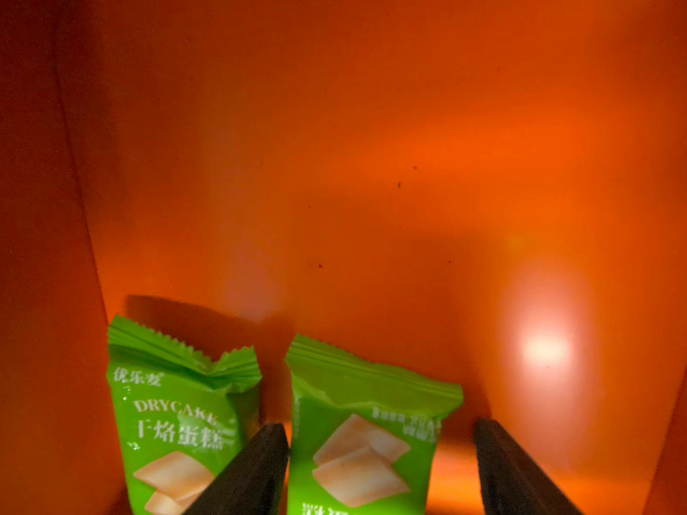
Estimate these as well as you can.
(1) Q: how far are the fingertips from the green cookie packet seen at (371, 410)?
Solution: About 19 millimetres from the green cookie packet seen at (371, 410).
